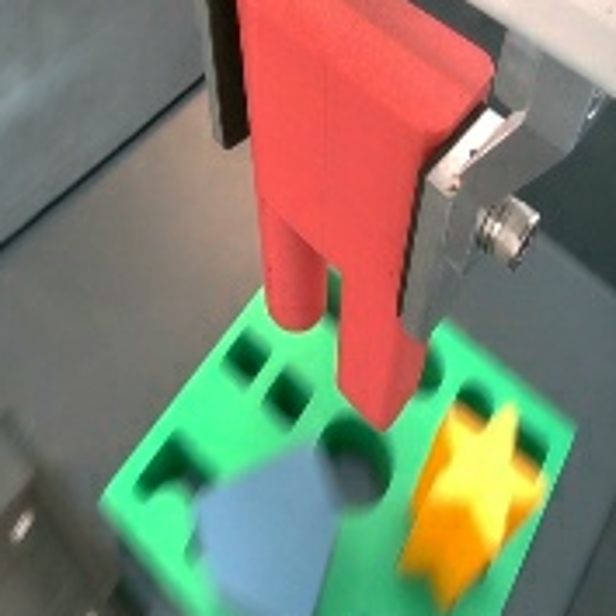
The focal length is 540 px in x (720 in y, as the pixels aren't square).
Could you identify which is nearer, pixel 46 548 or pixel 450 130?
pixel 450 130

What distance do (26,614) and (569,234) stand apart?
491 mm

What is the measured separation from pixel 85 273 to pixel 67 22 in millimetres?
190

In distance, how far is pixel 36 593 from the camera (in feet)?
1.199

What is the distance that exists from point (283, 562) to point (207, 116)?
422 mm

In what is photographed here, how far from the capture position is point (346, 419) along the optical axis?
0.383 meters

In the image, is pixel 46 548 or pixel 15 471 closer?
pixel 46 548

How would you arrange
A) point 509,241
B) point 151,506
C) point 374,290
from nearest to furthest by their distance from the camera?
point 509,241 → point 374,290 → point 151,506

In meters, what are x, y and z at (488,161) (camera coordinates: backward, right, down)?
(-0.100, 0.033, -0.020)

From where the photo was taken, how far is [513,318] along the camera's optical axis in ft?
1.556

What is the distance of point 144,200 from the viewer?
1.717 feet

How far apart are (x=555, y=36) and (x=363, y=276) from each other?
0.078 metres

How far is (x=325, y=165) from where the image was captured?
0.133m

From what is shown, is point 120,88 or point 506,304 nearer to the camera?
point 506,304

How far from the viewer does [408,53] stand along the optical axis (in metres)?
0.115

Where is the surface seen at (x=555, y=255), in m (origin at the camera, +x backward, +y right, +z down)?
(-0.504, 0.229, -0.036)

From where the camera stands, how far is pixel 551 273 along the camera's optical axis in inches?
19.51

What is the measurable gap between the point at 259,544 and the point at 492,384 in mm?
217

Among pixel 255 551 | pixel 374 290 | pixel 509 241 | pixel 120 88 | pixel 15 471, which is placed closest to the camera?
pixel 509 241

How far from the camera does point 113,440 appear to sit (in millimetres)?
421

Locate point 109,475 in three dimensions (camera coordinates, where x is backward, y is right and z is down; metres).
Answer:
(-0.409, -0.150, 0.095)

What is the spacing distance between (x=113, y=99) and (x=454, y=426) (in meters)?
0.434

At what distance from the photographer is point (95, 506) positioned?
39.8 cm
